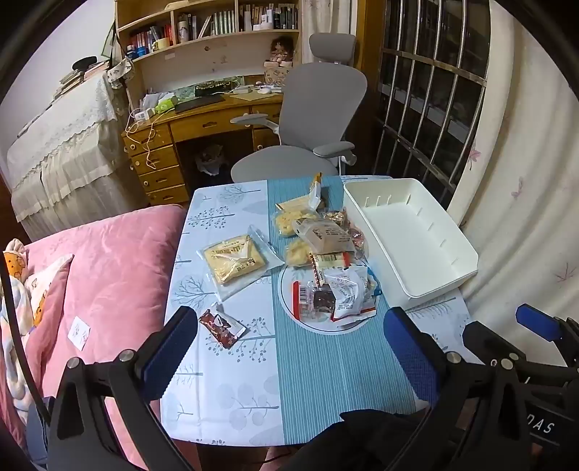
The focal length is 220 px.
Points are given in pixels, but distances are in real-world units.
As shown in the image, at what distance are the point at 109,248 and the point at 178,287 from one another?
50.8 centimetres

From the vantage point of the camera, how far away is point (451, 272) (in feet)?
1.451

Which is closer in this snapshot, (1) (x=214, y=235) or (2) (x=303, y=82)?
(1) (x=214, y=235)

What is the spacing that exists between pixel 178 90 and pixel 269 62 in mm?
721

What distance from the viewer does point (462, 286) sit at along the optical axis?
409 mm

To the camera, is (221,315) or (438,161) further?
(438,161)

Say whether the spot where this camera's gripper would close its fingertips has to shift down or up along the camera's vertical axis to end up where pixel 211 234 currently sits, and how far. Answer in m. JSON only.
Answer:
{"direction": "up", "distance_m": 0.063}

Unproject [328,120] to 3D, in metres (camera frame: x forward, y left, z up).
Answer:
(0.914, -0.189, 0.587)

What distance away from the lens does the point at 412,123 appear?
69.7 centimetres

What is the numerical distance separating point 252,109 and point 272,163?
1.261ft

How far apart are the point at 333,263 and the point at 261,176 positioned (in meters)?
0.717

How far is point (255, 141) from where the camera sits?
126.2 cm

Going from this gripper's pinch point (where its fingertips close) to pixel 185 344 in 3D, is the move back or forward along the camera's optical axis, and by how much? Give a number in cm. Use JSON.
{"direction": "back", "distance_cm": 4.1}

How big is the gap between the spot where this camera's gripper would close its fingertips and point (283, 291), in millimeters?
305

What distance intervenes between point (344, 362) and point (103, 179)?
161.7cm

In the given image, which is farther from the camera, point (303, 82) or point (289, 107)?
point (289, 107)

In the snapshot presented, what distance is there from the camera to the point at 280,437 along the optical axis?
25.6cm

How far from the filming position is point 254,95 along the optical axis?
3.774 ft

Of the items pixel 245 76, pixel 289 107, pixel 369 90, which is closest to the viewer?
pixel 369 90

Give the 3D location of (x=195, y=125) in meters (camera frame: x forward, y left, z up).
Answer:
(1.091, 0.545, 0.704)

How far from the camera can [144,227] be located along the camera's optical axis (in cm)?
71.3

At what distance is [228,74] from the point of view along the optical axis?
126.1 cm

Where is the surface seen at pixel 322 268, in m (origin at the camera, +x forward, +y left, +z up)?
(0.422, -0.066, -0.043)

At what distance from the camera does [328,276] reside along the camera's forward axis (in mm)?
386

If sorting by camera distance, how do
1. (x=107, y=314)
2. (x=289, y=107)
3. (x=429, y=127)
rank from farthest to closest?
1. (x=289, y=107)
2. (x=429, y=127)
3. (x=107, y=314)

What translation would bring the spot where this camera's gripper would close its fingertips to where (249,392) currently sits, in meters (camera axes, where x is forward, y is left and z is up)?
(0.177, 0.063, -0.207)

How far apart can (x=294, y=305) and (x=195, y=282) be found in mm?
214
